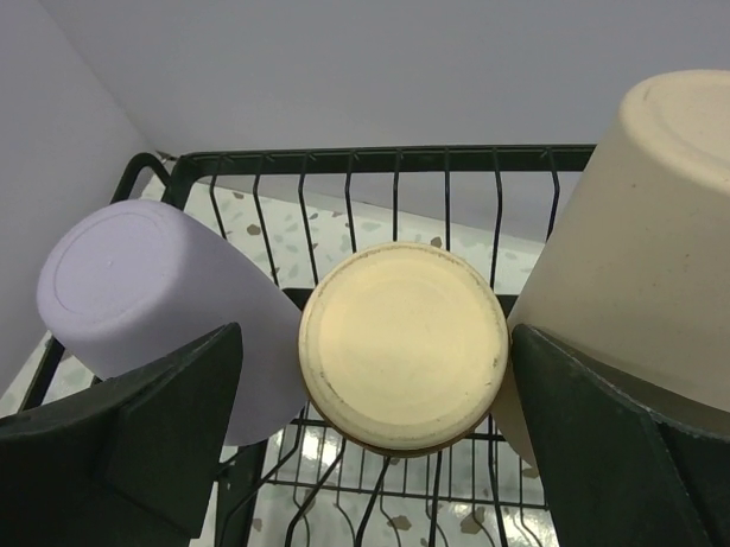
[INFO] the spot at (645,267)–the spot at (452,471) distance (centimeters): 32.5
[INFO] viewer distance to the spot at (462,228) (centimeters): 49.9
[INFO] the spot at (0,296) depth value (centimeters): 50.2
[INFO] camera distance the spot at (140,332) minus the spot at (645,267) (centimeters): 3.7
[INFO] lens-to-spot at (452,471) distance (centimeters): 38.3
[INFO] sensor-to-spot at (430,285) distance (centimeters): 14.2
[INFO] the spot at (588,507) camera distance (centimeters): 9.3
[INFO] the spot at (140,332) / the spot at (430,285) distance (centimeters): 8.8
